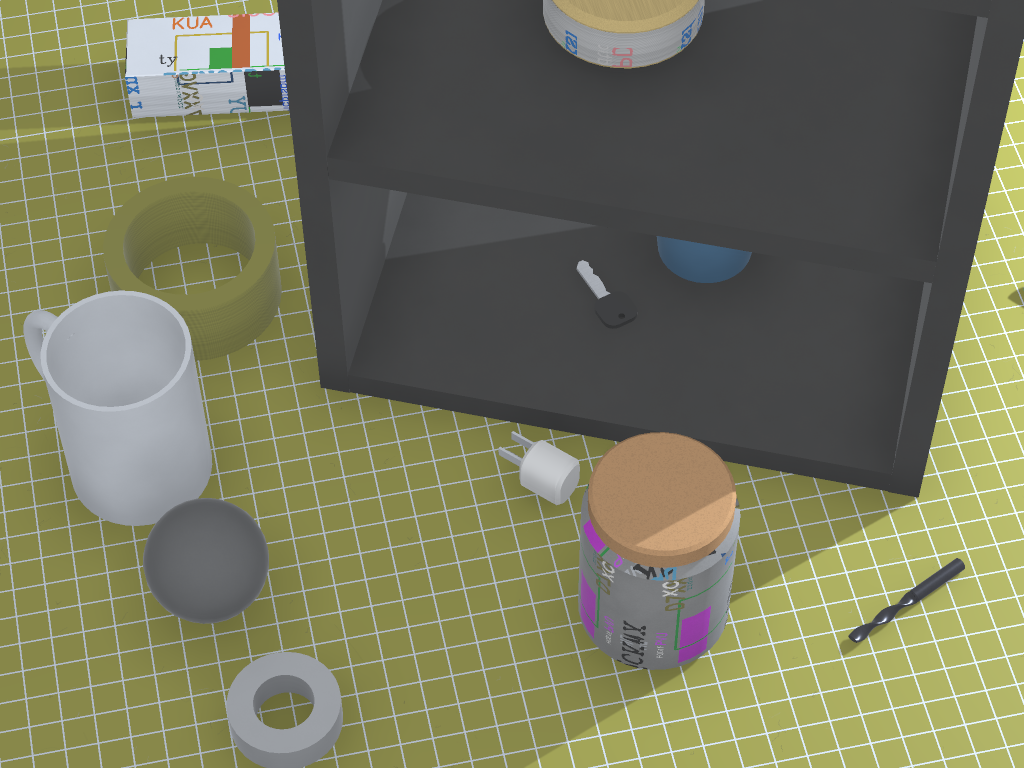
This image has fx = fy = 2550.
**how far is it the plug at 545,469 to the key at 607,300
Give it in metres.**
0.13m

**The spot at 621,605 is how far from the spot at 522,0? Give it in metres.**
0.33m

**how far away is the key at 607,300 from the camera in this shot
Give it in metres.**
1.47m

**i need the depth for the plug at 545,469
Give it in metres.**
1.40m

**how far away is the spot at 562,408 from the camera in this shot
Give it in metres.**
1.43m

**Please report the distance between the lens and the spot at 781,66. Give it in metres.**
1.33m

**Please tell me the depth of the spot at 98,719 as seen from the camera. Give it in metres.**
1.34m

